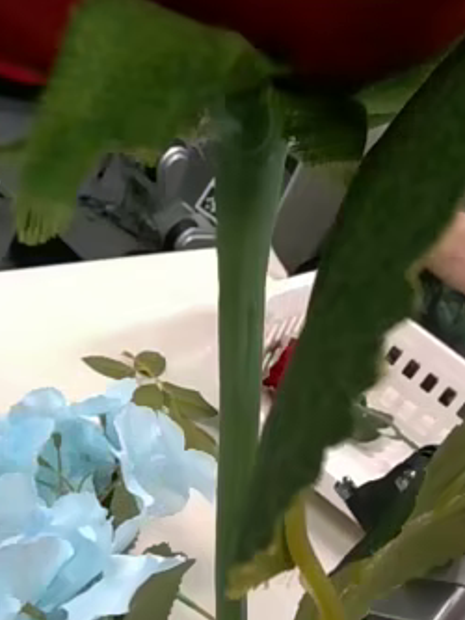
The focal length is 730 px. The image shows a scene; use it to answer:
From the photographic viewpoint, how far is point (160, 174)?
6.907 ft

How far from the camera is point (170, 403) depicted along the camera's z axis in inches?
24.60

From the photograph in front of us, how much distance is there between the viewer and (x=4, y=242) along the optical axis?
2.417 m

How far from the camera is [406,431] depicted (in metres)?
0.803

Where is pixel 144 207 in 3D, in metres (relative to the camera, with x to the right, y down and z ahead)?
(-0.270, -0.307, 2.309)

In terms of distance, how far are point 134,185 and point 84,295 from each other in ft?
5.117

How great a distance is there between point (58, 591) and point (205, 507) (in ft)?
0.933

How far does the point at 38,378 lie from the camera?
568 mm

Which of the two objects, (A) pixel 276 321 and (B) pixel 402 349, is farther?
(B) pixel 402 349

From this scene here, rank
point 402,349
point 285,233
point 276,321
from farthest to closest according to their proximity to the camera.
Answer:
point 285,233
point 402,349
point 276,321

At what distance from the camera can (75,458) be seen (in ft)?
1.352

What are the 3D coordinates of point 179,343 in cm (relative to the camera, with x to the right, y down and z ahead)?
(-5.3, 3.5, 74.2)

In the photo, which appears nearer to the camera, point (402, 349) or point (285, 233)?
point (402, 349)

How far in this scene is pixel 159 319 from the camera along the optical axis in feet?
2.505

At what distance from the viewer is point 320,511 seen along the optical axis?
1.977 ft

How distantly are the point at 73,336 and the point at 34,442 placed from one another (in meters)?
0.281

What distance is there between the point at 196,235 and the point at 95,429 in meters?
1.941

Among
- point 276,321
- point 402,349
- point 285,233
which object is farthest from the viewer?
point 285,233

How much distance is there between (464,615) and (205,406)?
1.760 ft

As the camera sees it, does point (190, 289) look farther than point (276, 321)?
Yes

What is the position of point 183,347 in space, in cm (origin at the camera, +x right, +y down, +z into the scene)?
(-4.9, 3.9, 73.7)

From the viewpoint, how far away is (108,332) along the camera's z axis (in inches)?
27.09

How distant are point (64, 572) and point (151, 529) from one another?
0.228 m
